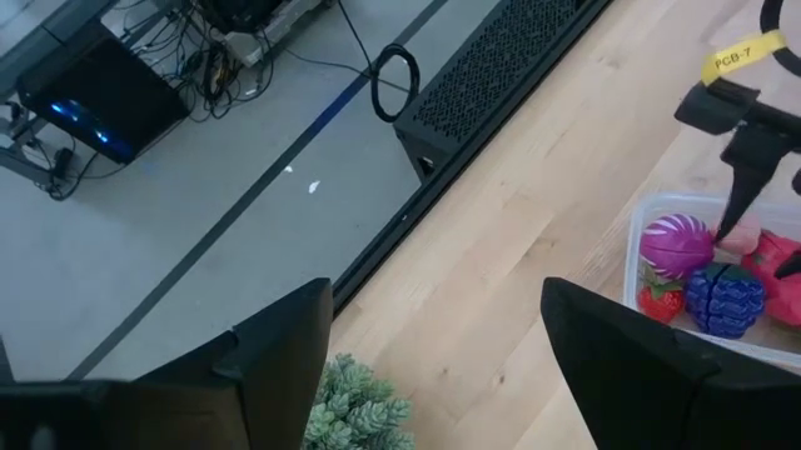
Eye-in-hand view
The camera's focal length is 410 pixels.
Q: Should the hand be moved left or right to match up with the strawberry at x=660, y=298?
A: Hmm, right.
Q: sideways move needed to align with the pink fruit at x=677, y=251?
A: Estimate: 8.3 inches right.
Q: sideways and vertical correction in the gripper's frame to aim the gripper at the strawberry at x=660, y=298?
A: It's 7.8 inches right and 4.3 inches down.
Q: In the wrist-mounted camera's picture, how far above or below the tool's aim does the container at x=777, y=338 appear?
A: Should be 5.1 inches down.
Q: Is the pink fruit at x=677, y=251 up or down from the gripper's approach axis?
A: It's down.
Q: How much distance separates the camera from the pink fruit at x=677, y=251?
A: Estimated at 12.7 inches.
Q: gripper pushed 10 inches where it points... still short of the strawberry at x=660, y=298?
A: Nope
